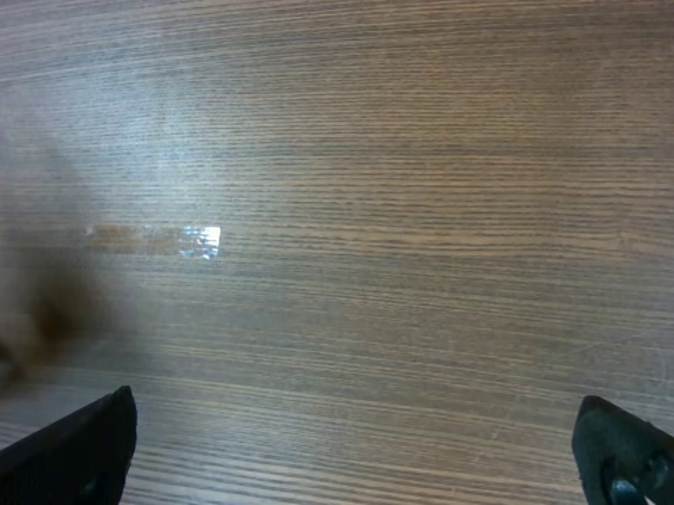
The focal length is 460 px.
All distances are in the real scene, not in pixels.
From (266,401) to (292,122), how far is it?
0.525 ft

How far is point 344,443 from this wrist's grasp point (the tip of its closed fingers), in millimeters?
178

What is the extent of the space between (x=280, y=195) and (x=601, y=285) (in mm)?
173

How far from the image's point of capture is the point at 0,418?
31.6cm

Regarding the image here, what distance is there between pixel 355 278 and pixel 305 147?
0.251 feet

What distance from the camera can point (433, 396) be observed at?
243mm

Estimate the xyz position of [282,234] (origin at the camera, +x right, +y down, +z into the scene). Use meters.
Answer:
(-0.030, -0.010, 0.257)

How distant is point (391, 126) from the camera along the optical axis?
238 mm

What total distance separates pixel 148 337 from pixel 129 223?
7.0cm

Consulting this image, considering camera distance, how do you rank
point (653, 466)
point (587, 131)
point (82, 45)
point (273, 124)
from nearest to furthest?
1. point (653, 466)
2. point (587, 131)
3. point (273, 124)
4. point (82, 45)

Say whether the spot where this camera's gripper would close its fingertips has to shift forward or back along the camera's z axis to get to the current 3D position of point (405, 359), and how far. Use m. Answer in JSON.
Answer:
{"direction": "forward", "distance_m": 0.150}

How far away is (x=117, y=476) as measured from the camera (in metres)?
0.090

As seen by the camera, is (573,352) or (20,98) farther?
(20,98)

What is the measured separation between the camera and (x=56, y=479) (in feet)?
0.239

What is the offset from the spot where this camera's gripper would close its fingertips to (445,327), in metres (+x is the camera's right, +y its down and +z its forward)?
(0.054, 0.005, 0.144)

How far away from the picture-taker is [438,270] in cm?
23.7

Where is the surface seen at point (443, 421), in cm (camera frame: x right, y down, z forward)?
(5.7, 9.1, 24.3)

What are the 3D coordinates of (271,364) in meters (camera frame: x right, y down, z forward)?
(-0.037, 0.064, 0.264)

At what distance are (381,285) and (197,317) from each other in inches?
4.43

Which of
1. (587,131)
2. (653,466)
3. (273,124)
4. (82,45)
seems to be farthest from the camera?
(82,45)

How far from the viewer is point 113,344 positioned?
0.950ft

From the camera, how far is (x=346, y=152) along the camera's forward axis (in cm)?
24.5

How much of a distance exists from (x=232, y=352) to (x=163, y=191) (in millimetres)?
104

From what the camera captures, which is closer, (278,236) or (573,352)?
(573,352)

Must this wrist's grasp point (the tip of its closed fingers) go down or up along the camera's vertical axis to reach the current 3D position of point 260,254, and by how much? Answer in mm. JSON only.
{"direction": "up", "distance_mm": 33}

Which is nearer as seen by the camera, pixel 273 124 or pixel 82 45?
pixel 273 124

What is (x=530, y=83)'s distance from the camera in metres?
0.220
